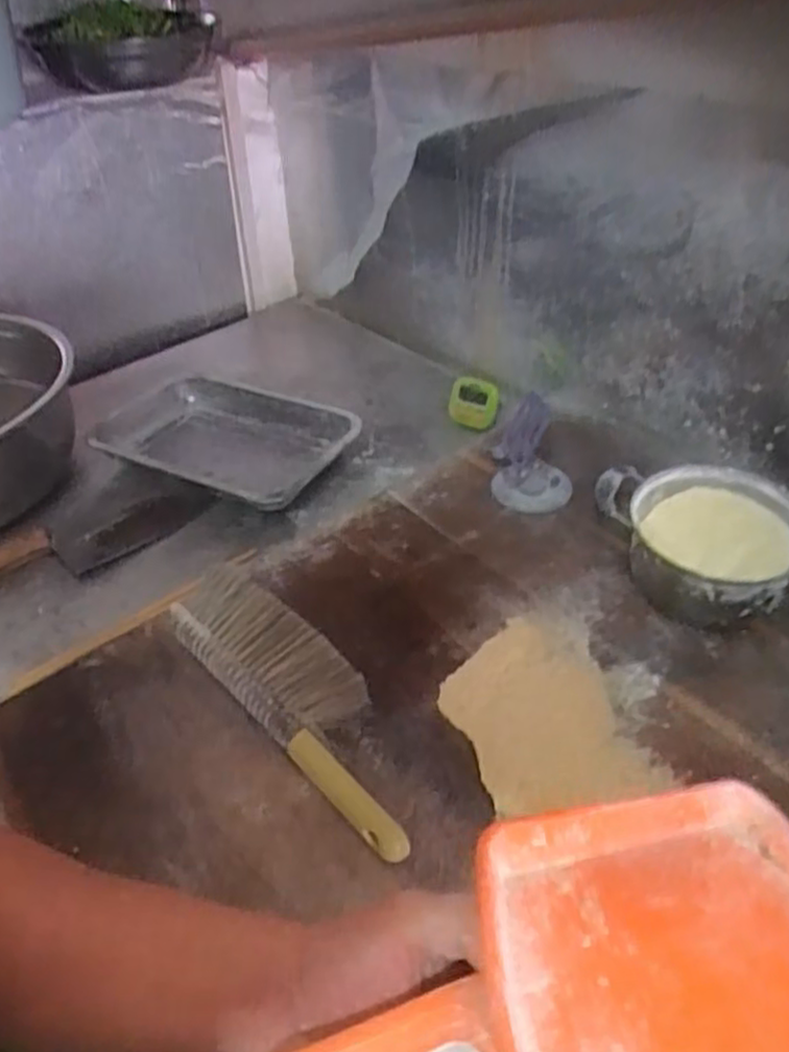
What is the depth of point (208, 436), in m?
0.948
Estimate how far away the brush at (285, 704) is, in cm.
62.6
